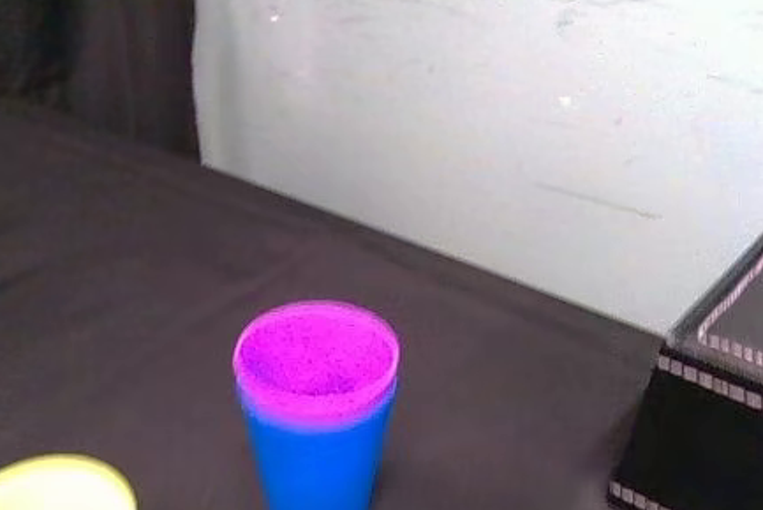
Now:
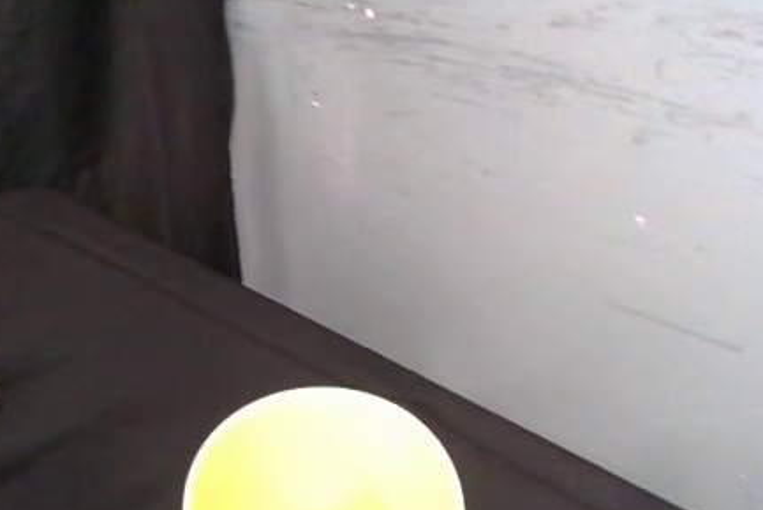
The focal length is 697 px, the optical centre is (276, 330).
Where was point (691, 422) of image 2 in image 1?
[615, 293]
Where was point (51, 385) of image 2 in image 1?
[21, 236]
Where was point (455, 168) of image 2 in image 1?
[402, 68]
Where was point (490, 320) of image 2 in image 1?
[437, 216]
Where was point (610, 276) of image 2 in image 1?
[541, 158]
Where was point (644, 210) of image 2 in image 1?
[568, 90]
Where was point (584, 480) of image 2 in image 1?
[499, 288]
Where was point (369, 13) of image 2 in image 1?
out of view
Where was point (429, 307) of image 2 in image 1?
[381, 211]
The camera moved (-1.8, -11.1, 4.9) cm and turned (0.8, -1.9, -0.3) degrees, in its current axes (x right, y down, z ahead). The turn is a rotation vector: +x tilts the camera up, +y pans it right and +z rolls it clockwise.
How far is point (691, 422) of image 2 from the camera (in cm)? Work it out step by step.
Match in image 1: (615, 293)
Lens distortion: small
With the camera's turn undone = (615, 293) rotated by (-0.8, 1.9, 0.3) degrees = (644, 304)
Parallax in y = 304 - 422 = -118 px
Pixels from centre = 304 - 330 = -26 px
Depth = (focal length * move down - pixels from centre * move ahead) / parallax = (697 * (-11.1) - (-26) * 4.9) / (-118) = (-7736.7 - (-127.4)) / (-118) = -7609.3 / (-118) = 64.5 cm
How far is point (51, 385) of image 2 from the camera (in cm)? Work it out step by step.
Match in image 1: (21, 236)
Lens distortion: small
With the camera's turn undone = (21, 236) rotated by (-0.8, 1.9, 0.3) degrees = (48, 246)
Parallax in y = 246 - 385 = -139 px
Pixels from centre = 246 - 330 = -84 px
Depth = (focal length * move down - pixels from centre * move ahead) / parallax = (697 * (-11.1) - (-84) * 4.9) / (-139) = (-7736.7 - (-411.6)) / (-139) = -7325.1 / (-139) = 52.7 cm
